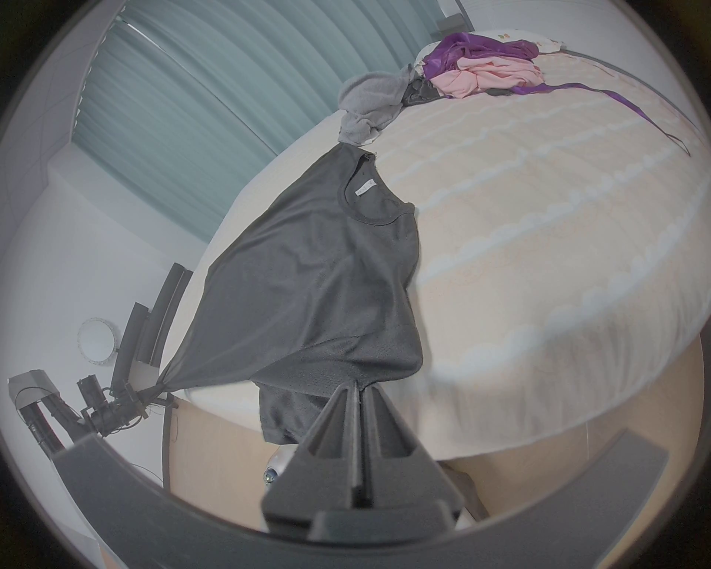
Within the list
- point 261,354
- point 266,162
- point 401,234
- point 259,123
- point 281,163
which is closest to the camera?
point 401,234

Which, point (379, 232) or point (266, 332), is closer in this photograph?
point (379, 232)

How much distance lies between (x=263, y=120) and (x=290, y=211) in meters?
1.508

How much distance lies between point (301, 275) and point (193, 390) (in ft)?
1.192

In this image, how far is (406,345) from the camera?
0.120 m

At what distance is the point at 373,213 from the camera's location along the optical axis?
0.711 ft

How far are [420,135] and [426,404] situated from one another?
0.360 meters

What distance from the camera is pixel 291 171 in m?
0.567

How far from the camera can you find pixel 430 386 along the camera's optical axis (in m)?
0.110

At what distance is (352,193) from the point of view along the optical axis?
0.263 meters

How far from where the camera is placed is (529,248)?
0.356ft

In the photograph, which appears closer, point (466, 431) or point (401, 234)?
point (466, 431)

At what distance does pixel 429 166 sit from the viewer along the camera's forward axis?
0.681 feet

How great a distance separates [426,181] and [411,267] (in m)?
0.120

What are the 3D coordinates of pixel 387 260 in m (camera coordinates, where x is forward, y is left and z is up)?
(0.159, -0.027, 0.020)

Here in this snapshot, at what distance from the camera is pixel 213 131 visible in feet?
3.617

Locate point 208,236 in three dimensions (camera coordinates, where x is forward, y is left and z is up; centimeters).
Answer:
(211.1, 194.3, 62.9)

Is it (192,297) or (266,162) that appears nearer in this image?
(192,297)

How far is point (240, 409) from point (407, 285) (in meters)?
0.260

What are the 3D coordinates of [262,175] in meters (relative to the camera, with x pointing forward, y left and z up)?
(1.006, 0.566, 0.667)

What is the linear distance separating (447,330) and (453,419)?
0.058 metres

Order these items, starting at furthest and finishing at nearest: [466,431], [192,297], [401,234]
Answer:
[192,297]
[401,234]
[466,431]

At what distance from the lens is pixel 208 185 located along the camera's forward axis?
4.981 feet
